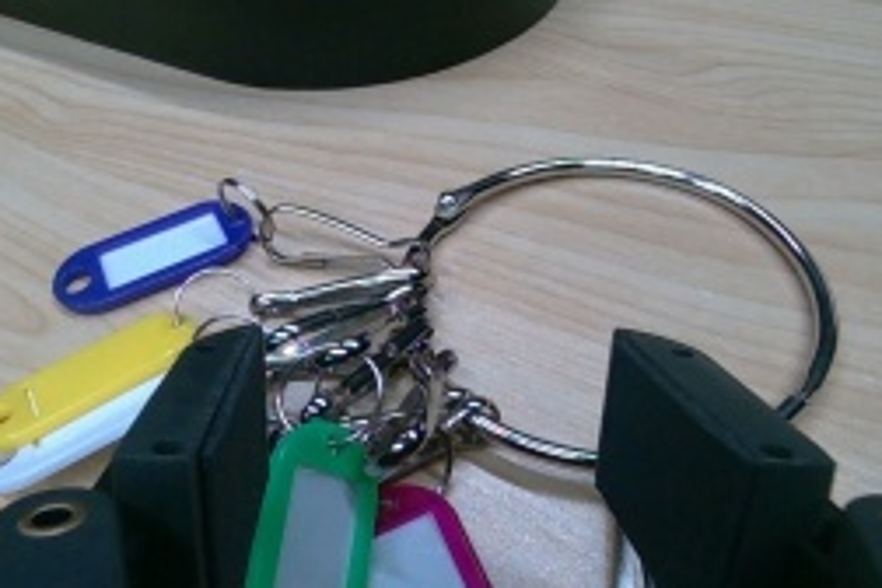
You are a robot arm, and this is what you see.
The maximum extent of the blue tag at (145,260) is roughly 0.047 meters.
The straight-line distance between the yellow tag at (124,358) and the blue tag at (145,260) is 0.032 meters.
